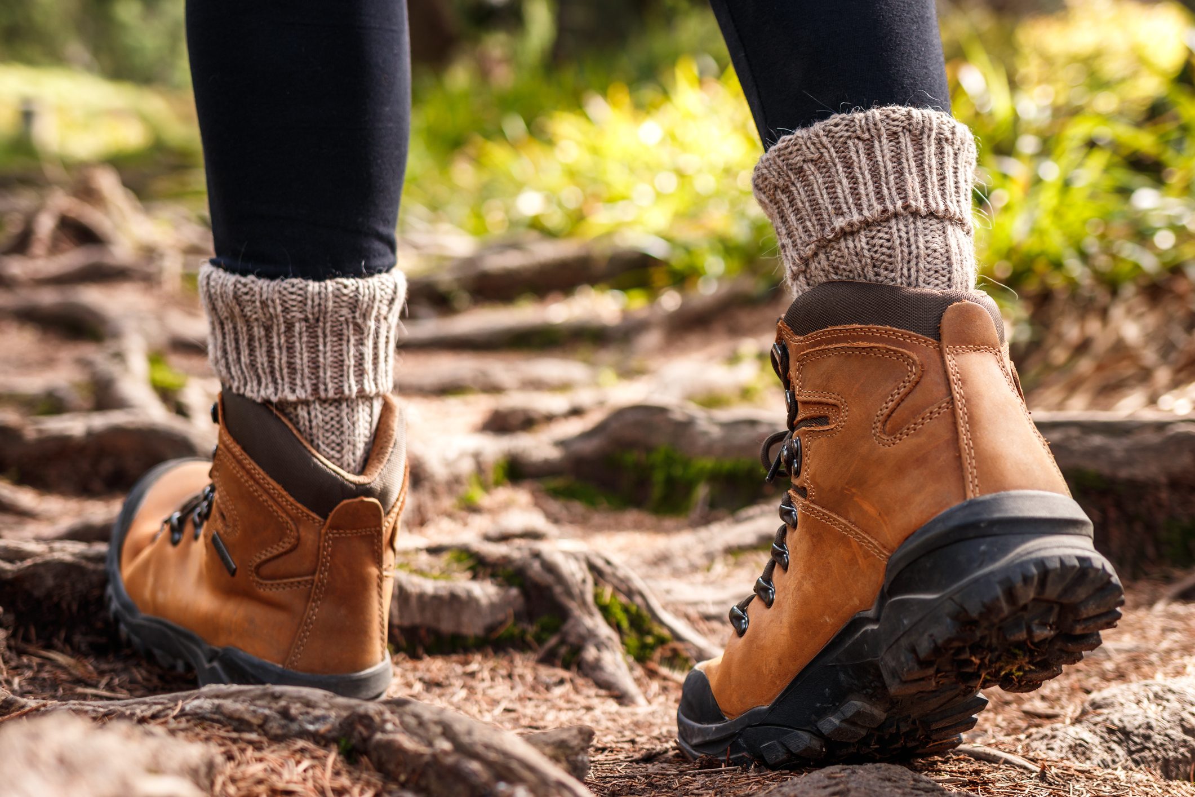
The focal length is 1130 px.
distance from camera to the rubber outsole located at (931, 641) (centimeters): 48
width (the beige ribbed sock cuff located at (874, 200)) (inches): 4
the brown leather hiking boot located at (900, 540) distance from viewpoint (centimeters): 52
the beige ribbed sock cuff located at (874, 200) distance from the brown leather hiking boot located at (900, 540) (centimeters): 16
